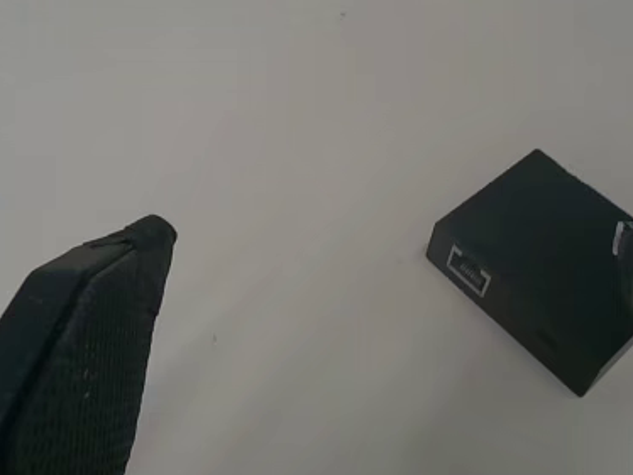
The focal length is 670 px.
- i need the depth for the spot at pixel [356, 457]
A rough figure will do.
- 0.16 m
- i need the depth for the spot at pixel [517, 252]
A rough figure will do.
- 0.18 m
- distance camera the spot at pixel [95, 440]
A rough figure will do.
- 0.07 m
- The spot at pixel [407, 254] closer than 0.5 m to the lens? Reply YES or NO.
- YES
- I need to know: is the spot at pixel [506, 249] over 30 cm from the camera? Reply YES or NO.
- NO
